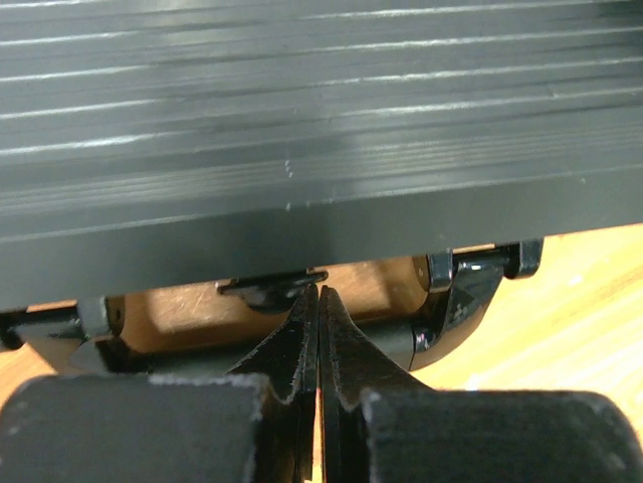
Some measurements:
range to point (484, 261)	5 inches.
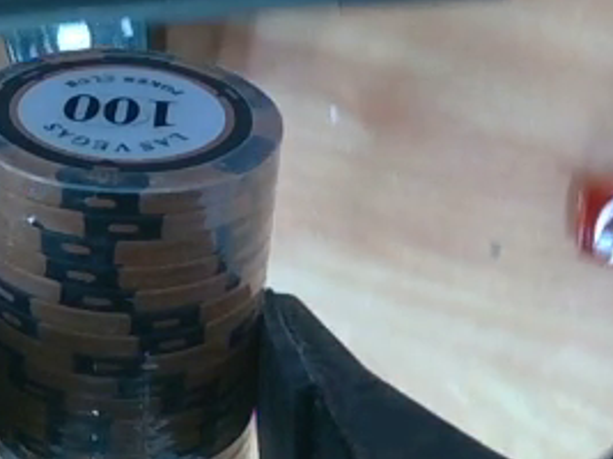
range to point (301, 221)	11 inches.
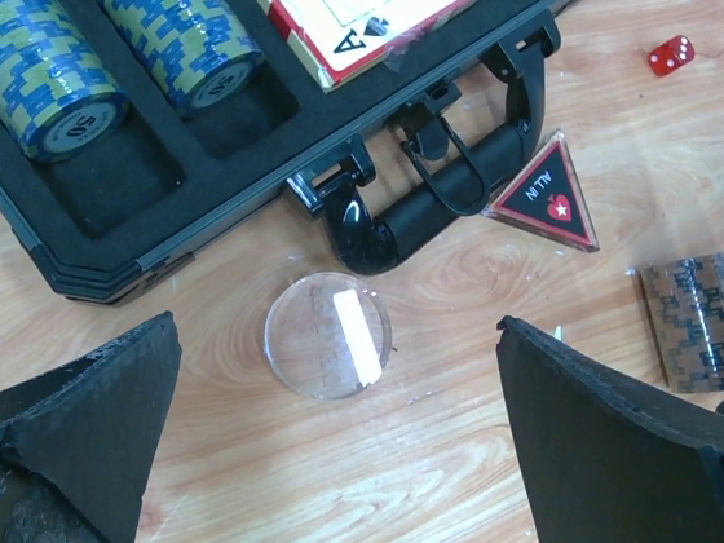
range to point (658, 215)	13 inches.
